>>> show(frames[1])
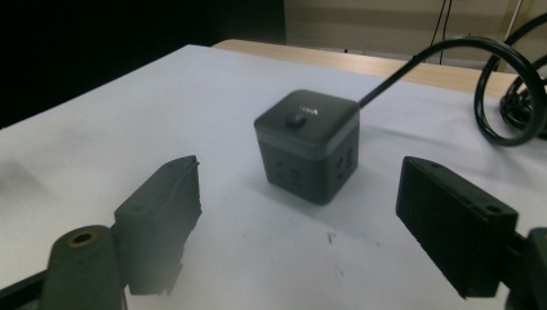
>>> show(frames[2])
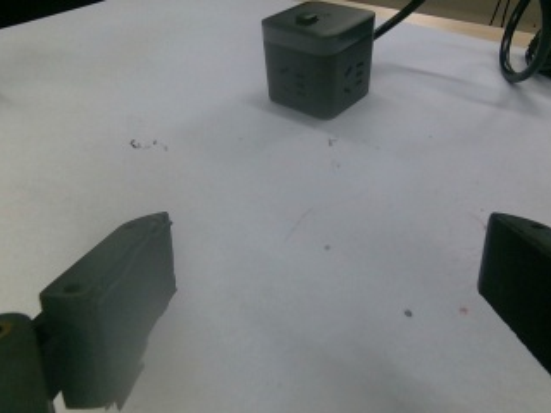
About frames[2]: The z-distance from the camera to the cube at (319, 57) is 0.23 m.
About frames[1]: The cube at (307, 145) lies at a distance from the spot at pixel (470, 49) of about 1.35 m.
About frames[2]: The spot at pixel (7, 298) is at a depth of 0.17 m.
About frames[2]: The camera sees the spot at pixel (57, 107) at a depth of 0.30 m.
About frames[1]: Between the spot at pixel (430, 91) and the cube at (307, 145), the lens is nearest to the cube at (307, 145).
